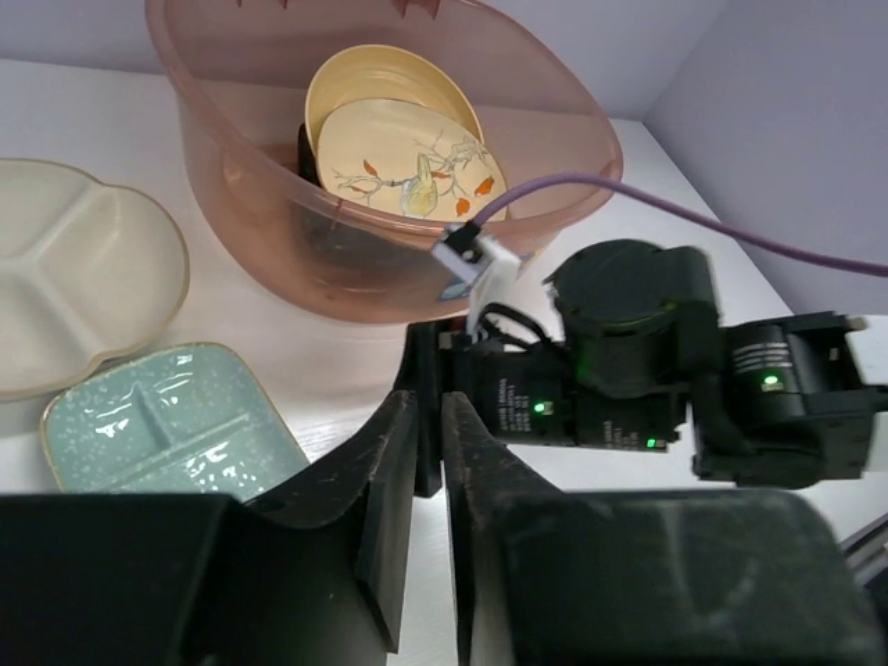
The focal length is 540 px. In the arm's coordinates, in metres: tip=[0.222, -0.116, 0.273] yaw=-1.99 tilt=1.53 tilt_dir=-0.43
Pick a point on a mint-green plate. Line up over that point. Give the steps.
Mint-green plate: pixel (181, 419)
Spot straight below the gripper: (295, 598)
Offset right in the picture ≈ -0.099 m
Offset up in the picture ≈ 0.107 m
Picture right, in the arm's axes = (cos(yaw), sin(yaw)) = (cos(-1.99), sin(-1.99)) = (-0.407, -0.913)
Picture up, in the arm's axes = (-sin(yaw), cos(yaw)) = (0.913, -0.407)
Move = offset right · picture right + offset up · picture up = -0.099 · (-0.407, -0.913) + 0.107 · (0.913, -0.407) = (0.138, 0.047) m
New position = tip + move = (0.222, -0.116) + (0.138, 0.047) = (0.360, -0.069) m
Distance to move = √(0.138² + 0.047²) = 0.146 m
Lined up before moving (within 0.02 m)? 0.146 ≥ 0.02, so no
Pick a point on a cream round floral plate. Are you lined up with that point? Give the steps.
Cream round floral plate: pixel (393, 156)
Spot straight below the gripper: (295, 598)
Offset right in the picture ≈ 0.021 m
Offset up in the picture ≈ 0.384 m
Picture right, in the arm's axes = (cos(yaw), sin(yaw)) = (cos(-1.99), sin(-1.99)) = (-0.407, -0.913)
Picture up, in the arm's axes = (-sin(yaw), cos(yaw)) = (0.913, -0.407)
Move = offset right · picture right + offset up · picture up = 0.021 · (-0.407, -0.913) + 0.384 · (0.913, -0.407) = (0.342, -0.175) m
New position = tip + move = (0.222, -0.116) + (0.342, -0.175) = (0.564, -0.291) m
Distance to move = √(0.342² + (-0.175)²) = 0.384 m
Lined up (within 0.02 m)? 0.384 ≥ 0.02, so no
